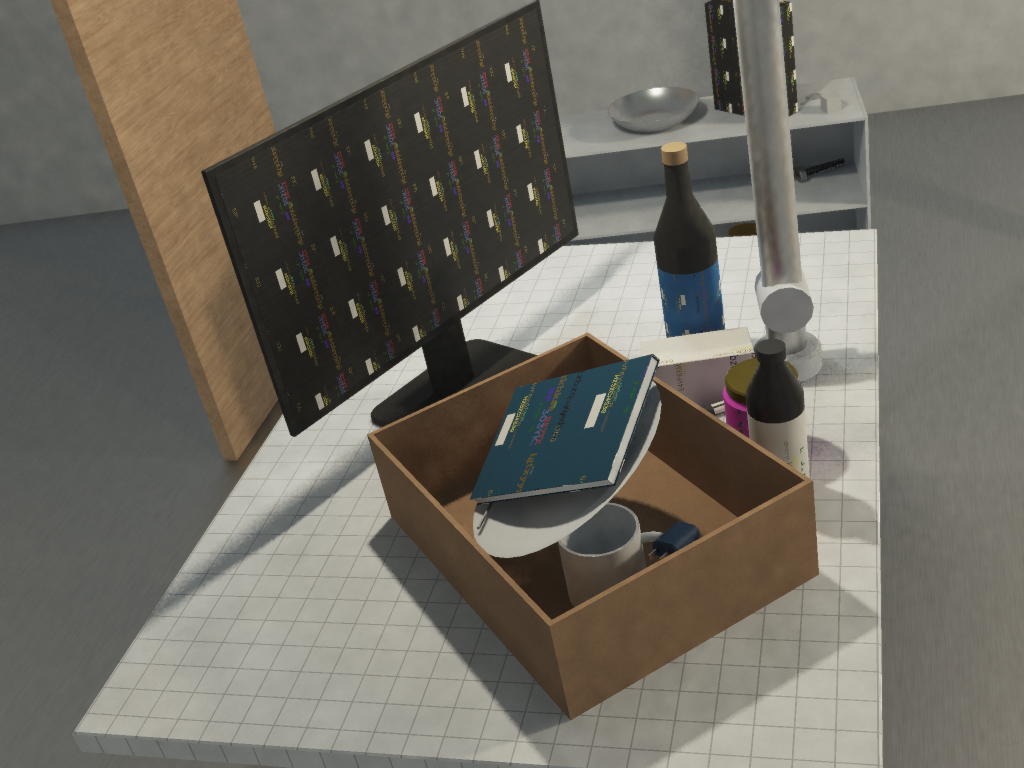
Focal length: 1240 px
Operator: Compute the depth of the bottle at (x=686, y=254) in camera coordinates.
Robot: About 1.5 m.
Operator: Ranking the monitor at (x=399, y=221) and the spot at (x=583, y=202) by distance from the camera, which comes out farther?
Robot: The spot at (x=583, y=202).
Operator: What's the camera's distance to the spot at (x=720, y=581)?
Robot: About 1.2 m.
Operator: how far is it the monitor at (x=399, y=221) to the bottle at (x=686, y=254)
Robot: About 0.3 m.
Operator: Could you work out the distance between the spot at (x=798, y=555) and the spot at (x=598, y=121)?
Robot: About 1.4 m.
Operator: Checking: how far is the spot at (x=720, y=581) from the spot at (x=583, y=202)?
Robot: About 1.5 m.
